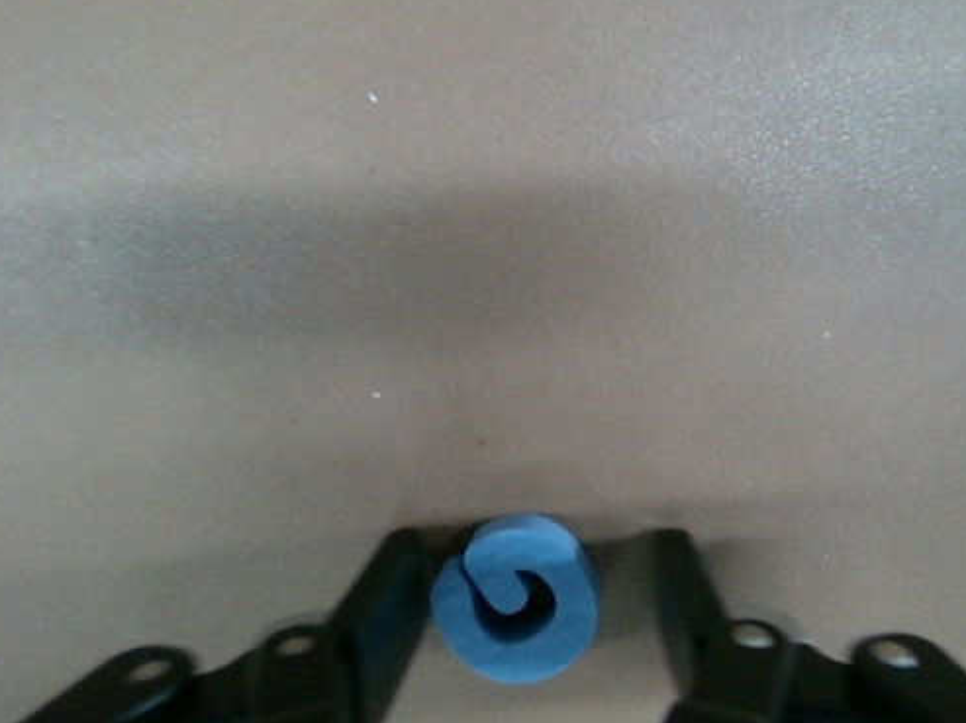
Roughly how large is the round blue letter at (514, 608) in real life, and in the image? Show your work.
True span ≈ 3.3 cm
Endpoints: (464, 661), (578, 541)
Span in pixels = sqrt((578 - 464)^2 + (661 - 541)^2) = 166 px
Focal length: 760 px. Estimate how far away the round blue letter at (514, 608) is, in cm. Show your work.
Depth = focal length * true span / span in pixels = 760 * 3.3 / 166 = 15.1 cm
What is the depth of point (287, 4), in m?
0.141
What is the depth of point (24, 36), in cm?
14.2
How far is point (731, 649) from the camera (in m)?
0.110
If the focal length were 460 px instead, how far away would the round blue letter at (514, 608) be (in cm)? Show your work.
Depth = focal length * true span / span in pixels = 460 * 3.3 / 166 = 9.1 cm
